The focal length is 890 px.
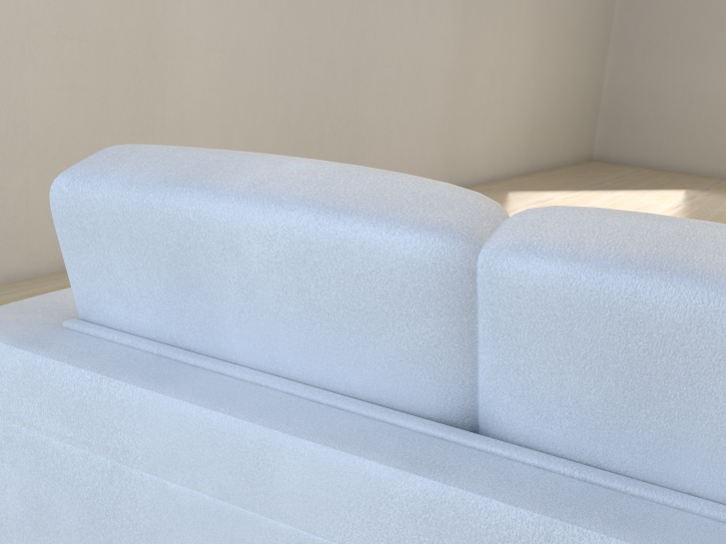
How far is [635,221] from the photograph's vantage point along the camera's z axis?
943mm

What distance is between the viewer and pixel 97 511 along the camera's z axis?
1188 millimetres

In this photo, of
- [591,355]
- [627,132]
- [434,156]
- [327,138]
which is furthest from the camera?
[627,132]

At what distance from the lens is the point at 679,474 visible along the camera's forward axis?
930 mm

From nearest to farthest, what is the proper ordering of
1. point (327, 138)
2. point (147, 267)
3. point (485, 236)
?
point (485, 236) < point (147, 267) < point (327, 138)

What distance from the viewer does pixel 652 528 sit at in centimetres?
86

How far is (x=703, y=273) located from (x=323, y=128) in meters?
4.60

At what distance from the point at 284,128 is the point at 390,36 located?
1315mm

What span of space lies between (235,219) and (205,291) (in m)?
0.13

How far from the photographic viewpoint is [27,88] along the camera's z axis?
11.3 feet

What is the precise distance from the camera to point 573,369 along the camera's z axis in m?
0.94

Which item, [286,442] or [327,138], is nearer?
[286,442]

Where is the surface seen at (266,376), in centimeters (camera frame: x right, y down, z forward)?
(-13, 14, 117)

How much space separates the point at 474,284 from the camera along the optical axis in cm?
98

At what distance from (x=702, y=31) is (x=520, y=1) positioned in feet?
11.8

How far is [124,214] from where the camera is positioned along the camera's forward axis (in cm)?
118

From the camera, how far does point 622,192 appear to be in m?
8.16

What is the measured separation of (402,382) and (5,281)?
283cm

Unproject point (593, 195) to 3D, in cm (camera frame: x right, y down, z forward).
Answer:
(204, -68, 775)

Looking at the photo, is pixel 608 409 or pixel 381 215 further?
pixel 381 215

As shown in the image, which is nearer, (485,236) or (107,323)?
(485,236)

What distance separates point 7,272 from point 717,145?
8.99 m

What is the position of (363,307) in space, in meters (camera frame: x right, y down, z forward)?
(0.00, 0.04, 1.05)
